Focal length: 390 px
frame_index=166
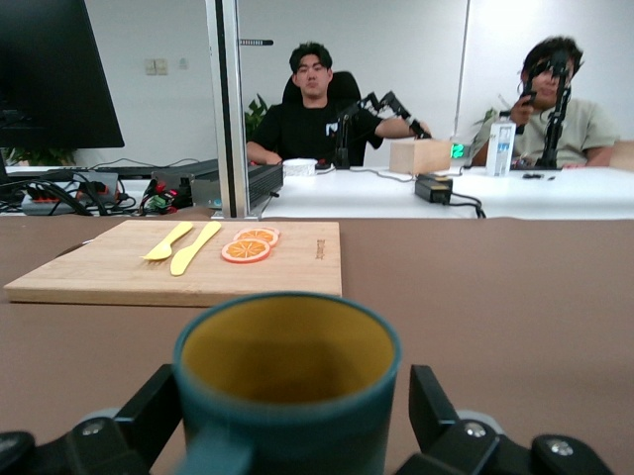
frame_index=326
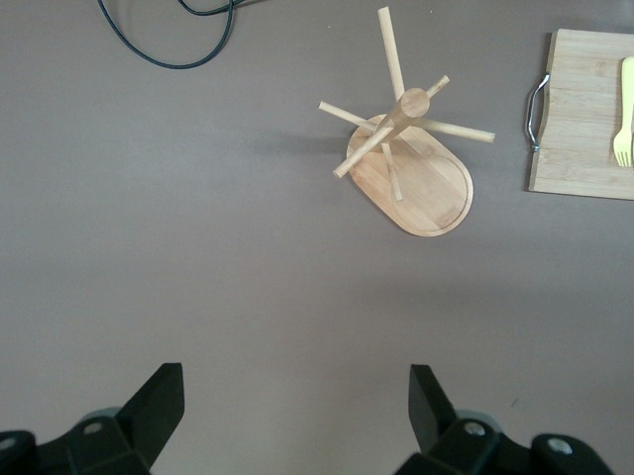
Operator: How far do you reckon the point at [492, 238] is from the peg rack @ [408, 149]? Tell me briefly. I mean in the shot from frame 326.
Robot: Roughly 20.0 cm.
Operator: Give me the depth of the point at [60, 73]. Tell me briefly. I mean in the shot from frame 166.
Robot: Roughly 85.9 cm.
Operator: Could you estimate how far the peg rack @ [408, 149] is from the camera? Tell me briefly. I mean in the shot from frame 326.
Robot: Approximately 59.5 cm.
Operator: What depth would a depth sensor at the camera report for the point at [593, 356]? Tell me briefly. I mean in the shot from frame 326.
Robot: Around 64.0 cm.
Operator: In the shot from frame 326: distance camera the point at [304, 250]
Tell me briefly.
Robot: Roughly 62.8 cm from the viewpoint.
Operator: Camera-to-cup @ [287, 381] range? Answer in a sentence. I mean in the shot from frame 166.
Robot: I'd estimate 17.2 cm.
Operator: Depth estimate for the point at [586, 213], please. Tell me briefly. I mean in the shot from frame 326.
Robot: Looks like 61.1 cm.
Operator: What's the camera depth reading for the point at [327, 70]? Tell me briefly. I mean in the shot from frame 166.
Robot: Close to 166.9 cm.
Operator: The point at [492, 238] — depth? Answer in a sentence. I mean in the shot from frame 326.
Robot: It's roughly 61.9 cm from the lens.
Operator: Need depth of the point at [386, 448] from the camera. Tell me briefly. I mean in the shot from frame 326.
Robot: Maybe 66.8 cm.
